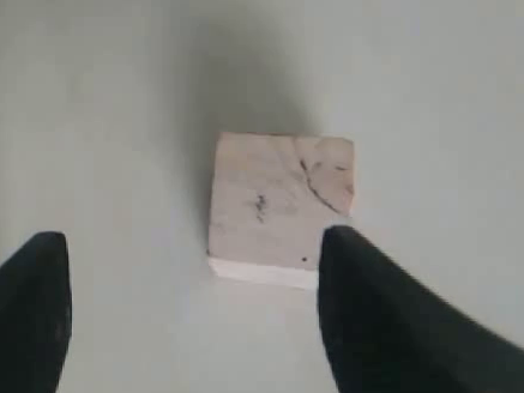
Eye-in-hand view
To fit around the large pale wooden cube at (283, 188), the fingers should spread 3.9 centimeters.
The large pale wooden cube at (283, 188) is at a depth of 17.4 centimeters.
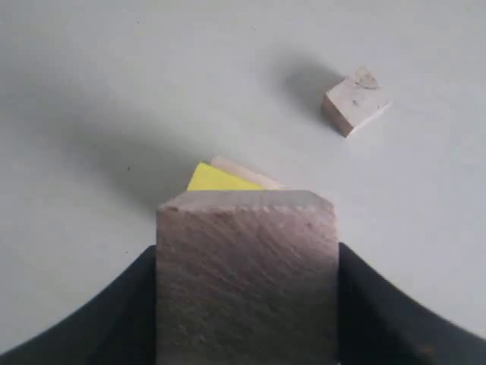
To fit around the tiny wooden cube at (357, 100), the fingers should spread 5.1 centimeters.
The tiny wooden cube at (357, 100) is at a depth of 31.7 centimeters.
